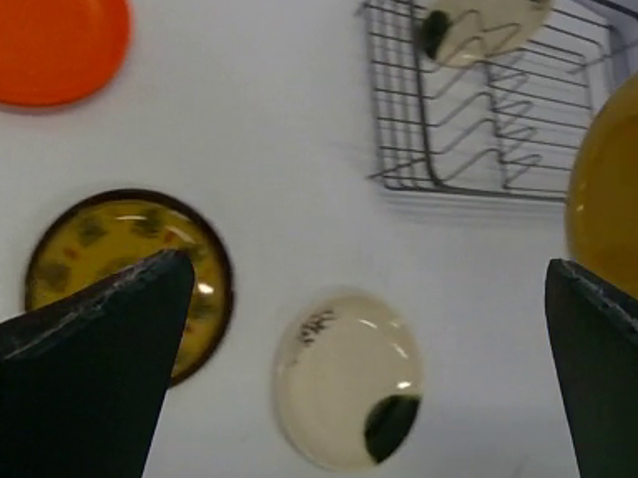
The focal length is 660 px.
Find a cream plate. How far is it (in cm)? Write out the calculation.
Location: (348, 360)
Opposite edges: (348, 294), (348, 468)
Size in the image = 468 - 294 = 174 px
True size: about 15.0 cm
Distance = focal length * true size / size in the image = 660 * 15.0 / 174 = 56.9 cm
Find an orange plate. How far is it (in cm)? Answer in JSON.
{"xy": [12, 4], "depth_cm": 47.1}
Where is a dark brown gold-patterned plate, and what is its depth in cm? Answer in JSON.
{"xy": [118, 228], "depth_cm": 48.2}
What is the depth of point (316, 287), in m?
0.58
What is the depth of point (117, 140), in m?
0.50
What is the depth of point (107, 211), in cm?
47.7
